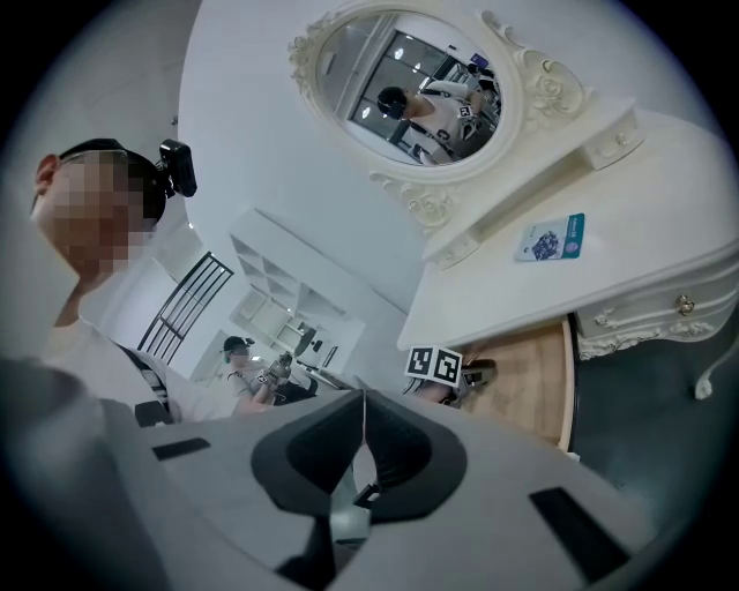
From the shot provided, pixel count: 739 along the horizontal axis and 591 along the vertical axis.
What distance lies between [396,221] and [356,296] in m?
0.585

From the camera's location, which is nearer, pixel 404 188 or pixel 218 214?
pixel 404 188

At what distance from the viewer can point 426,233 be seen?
0.639m

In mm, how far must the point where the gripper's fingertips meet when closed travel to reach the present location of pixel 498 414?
390

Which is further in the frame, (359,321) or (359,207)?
(359,321)

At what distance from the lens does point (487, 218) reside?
46.2 centimetres

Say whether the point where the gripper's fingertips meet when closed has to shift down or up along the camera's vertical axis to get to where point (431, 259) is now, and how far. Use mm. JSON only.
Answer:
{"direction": "up", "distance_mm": 204}

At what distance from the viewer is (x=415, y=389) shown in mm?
328

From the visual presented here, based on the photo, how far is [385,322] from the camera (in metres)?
1.192

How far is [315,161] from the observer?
0.599 meters

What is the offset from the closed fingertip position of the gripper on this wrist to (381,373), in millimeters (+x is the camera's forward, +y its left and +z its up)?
(974, -101, -410)

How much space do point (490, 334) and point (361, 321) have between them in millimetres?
884

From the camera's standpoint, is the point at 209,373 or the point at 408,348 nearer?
the point at 408,348

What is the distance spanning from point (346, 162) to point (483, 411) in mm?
889

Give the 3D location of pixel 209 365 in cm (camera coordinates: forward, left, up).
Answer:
(257.3, 302.2, -121.9)

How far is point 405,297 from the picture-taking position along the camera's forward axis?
112.4 cm

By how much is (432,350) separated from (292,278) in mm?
1140

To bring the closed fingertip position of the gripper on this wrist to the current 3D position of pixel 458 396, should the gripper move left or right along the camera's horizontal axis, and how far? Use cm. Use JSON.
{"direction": "right", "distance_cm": 18.2}

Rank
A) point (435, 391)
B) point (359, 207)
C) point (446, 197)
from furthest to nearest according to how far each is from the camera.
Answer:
point (359, 207) > point (446, 197) > point (435, 391)

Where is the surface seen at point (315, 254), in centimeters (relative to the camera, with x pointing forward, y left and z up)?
(113.5, 34.7, 32.1)

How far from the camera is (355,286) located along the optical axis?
46.35 inches

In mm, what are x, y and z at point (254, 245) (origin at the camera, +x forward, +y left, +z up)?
(1001, 736, 371)

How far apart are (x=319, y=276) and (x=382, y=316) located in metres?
0.506

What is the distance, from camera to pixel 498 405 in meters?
0.299

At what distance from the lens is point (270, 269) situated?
1.192 meters

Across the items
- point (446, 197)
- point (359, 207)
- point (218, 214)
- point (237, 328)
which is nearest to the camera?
point (446, 197)

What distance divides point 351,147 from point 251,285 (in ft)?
5.763
